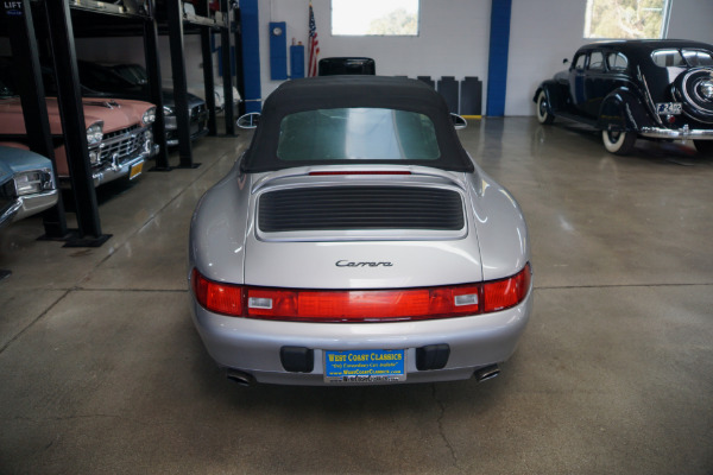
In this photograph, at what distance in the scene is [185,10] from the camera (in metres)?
7.40

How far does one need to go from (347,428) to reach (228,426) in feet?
1.59

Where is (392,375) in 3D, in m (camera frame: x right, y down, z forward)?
(0.13, 0.50, 1.91)

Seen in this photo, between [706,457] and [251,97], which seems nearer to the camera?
[706,457]

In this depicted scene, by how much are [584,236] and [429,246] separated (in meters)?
3.14

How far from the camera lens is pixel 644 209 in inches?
214

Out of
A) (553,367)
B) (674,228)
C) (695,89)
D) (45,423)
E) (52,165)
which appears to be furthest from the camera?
(695,89)

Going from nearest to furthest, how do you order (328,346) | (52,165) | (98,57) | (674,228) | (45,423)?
(328,346)
(45,423)
(52,165)
(674,228)
(98,57)

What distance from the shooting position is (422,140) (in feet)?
8.71

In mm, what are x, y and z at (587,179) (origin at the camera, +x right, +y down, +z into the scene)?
(2925, -729, 6730)

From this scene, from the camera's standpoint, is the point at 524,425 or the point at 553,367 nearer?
the point at 524,425

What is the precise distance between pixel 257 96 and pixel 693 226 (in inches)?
426

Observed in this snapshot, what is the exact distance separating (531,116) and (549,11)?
8.40ft

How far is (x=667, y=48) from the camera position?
26.6ft

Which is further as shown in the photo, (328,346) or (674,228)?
(674,228)

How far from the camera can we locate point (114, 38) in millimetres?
12961

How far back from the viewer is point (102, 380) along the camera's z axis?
247 cm

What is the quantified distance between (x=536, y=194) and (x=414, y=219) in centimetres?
436

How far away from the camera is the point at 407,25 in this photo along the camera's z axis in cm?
1324

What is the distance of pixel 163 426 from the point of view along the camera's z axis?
2.16m

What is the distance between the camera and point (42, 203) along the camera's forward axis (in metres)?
3.84

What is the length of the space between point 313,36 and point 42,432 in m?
12.2

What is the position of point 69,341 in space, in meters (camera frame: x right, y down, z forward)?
(-1.52, 0.55, 2.81)
